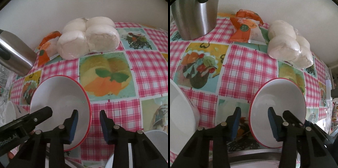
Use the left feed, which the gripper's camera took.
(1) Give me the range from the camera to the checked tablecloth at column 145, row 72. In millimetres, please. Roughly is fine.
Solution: It's about 134 millimetres away.
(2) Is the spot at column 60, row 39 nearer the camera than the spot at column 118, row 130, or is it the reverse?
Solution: The spot at column 118, row 130 sits closer.
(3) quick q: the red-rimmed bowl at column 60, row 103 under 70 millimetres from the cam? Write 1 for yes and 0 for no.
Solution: 0
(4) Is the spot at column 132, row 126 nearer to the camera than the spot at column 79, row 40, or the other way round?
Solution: Should be the spot at column 132, row 126.
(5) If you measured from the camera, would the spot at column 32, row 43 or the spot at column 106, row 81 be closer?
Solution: The spot at column 106, row 81, I think.
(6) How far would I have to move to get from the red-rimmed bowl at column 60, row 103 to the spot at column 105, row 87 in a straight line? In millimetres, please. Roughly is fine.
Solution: I get 95 millimetres.
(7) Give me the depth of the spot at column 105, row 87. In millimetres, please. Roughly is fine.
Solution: 151 millimetres.
